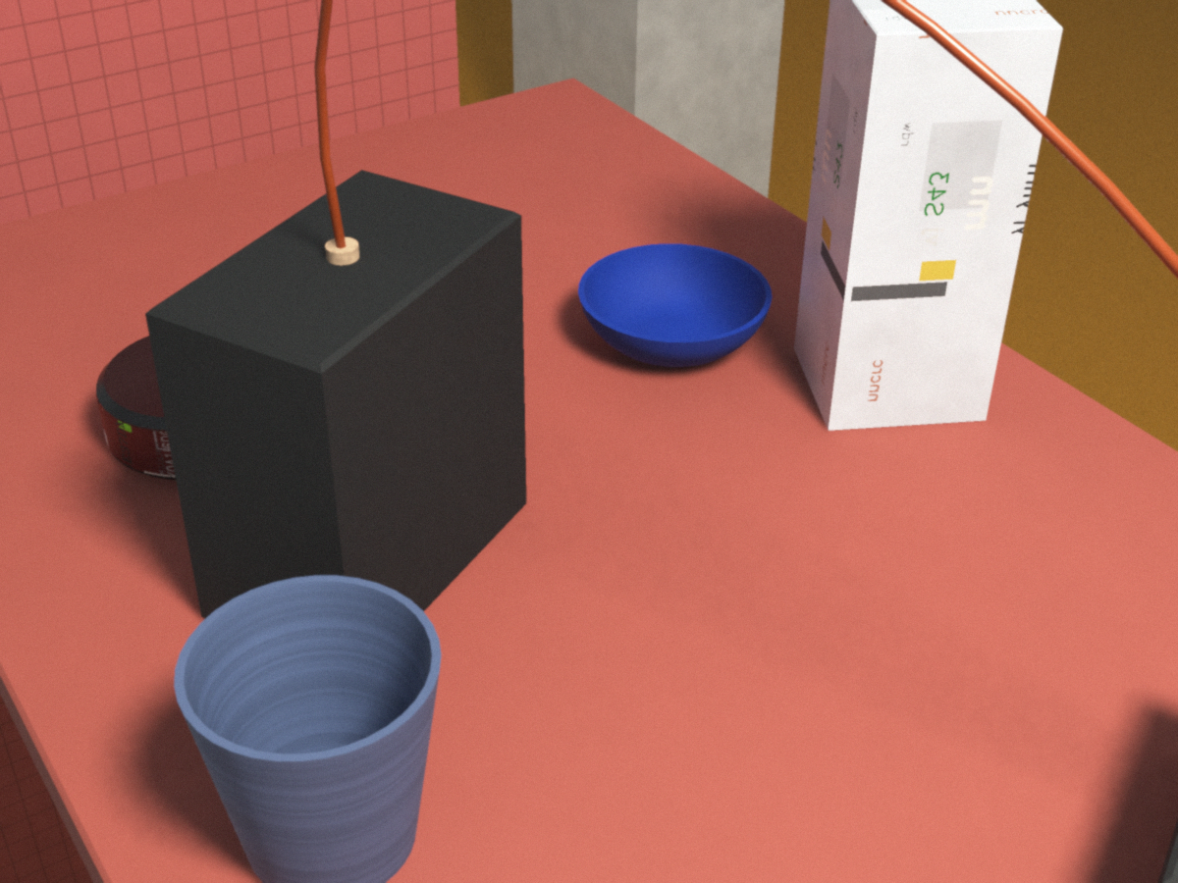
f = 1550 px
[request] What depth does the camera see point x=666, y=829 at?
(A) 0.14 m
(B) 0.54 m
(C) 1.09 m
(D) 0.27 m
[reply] B
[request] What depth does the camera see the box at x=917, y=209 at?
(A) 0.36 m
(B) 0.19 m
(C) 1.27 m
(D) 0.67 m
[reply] D
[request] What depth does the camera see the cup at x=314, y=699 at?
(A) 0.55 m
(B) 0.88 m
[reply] A
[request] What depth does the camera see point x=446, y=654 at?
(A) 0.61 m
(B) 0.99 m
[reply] A
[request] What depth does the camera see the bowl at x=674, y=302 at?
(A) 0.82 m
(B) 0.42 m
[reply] A
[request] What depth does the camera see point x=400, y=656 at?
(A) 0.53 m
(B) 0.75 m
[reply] A
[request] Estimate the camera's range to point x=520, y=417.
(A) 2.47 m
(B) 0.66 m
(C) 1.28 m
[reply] B
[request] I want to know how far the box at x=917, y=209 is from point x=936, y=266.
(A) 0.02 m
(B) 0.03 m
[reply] B
